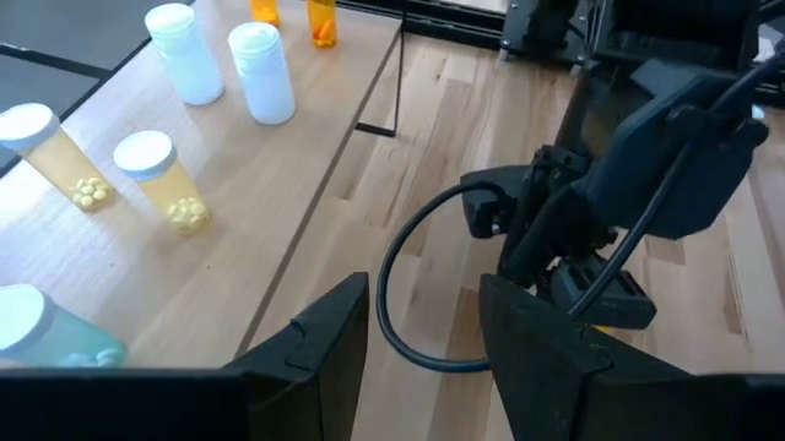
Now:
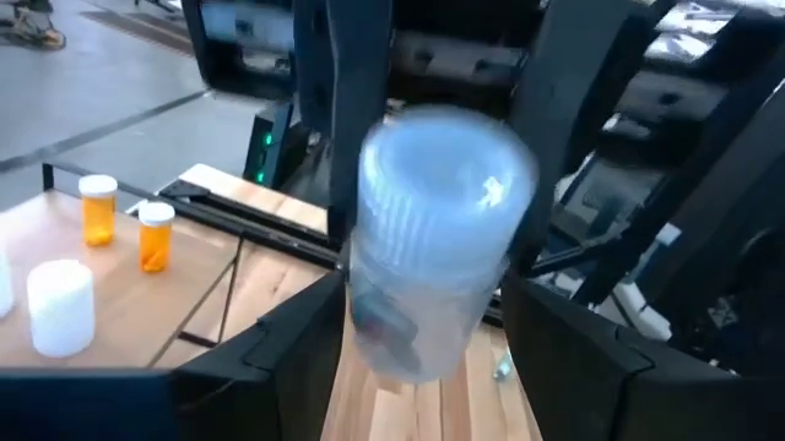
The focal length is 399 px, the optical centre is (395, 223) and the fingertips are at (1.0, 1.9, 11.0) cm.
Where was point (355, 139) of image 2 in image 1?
out of view
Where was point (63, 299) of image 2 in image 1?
[261, 60]
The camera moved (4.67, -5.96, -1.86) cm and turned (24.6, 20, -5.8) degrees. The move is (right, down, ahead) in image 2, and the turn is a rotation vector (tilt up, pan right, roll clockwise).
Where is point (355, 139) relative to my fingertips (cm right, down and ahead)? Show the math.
Match in image 1: out of view, so can't triangulate
Depth ≈ 10.1 cm
Right of the camera = (x - centre x) · depth / focal length = (355 - 395) · 10.1 / 399 = -1.0 cm
Down from the camera = (y - centre y) · depth / focal length = (139 - 223) · 10.1 / 399 = -2.1 cm
Offset = (right, down, depth) - fingertips = (-1.0, -2.1, 10.1) - (1.0, 1.9, 11.0) = (-2.0, -4.0, -0.9) cm
Between the fingers? no
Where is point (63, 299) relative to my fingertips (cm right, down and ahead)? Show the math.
Match in image 1: (261, 60)
Lens distortion: small
Without the rotation = (261, 60) rotated by (-24.6, -20, 5.8) degrees = (110, 207)
Disparity in y = 207 - 299 = -92 px
Pixels from centre = 207 - 223 = -16 px
Depth = (focal length · move down - pixels from centre · move ahead) / disparity = (399 · (-5.96) - (-16) · (-1.86)) / (-92) = (-2378.04 - 29.76) / (-92) = -2407.8 / (-92) = 26.2 cm
Right of the camera ≈ -22.1 cm
Down from the camera ≈ 5.1 cm
Offset = (right, down, depth) - fingertips = (-22.1, 5.1, 26.2) - (1.0, 1.9, 11.0) = (-23.1, 3.2, 15.2) cm
Between the fingers? no
